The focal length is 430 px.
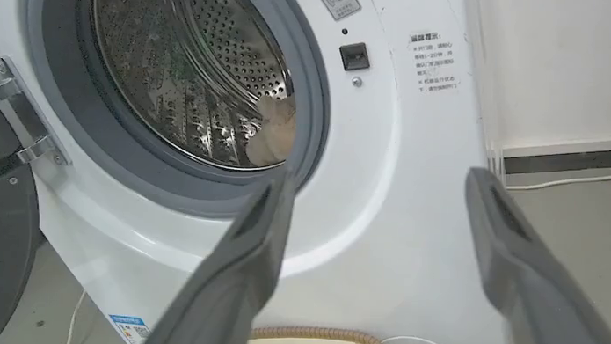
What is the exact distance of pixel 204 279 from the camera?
8.1cm

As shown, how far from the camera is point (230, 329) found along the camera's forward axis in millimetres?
73

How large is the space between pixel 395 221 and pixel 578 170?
0.660m

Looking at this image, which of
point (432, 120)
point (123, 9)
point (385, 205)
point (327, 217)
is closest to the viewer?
point (432, 120)

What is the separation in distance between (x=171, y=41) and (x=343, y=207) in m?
0.304

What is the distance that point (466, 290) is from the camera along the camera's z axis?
0.430m

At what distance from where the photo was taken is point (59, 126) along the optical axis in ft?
1.795

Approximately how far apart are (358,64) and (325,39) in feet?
0.113

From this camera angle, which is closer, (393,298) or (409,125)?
(409,125)

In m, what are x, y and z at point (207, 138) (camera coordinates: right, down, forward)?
(-0.134, -0.047, 0.617)

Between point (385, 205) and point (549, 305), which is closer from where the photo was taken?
point (549, 305)

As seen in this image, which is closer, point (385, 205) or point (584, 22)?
point (385, 205)

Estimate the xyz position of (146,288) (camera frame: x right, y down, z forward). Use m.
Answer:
(-0.221, 0.161, 0.643)

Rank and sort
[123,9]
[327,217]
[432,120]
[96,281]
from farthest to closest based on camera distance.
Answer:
1. [96,281]
2. [123,9]
3. [327,217]
4. [432,120]

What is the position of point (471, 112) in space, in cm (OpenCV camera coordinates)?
(12.9, -4.7, 32.4)

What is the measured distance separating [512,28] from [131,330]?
84.1cm

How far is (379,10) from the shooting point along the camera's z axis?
30.9cm

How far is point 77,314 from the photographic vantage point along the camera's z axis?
100.3 cm

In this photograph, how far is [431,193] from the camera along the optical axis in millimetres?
380

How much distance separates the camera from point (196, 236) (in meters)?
0.567

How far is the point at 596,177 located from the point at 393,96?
2.296ft

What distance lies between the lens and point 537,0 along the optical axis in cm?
71.1

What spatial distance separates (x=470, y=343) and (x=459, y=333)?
0.021m
